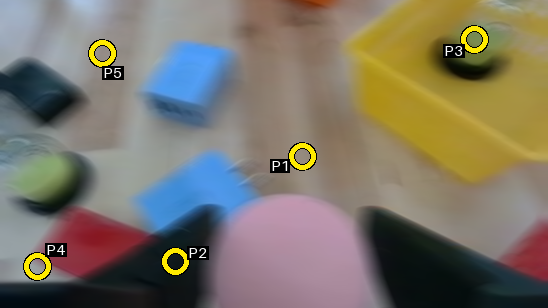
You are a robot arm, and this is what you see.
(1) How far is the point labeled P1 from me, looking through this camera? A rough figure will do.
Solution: 218 millimeters
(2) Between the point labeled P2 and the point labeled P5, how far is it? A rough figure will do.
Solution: 278 millimeters
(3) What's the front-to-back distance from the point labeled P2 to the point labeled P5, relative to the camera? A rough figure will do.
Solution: 216 millimeters
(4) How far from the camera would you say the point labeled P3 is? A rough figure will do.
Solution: 231 millimeters
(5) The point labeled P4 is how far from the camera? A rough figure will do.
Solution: 182 millimeters
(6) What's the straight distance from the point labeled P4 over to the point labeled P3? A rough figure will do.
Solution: 319 millimeters
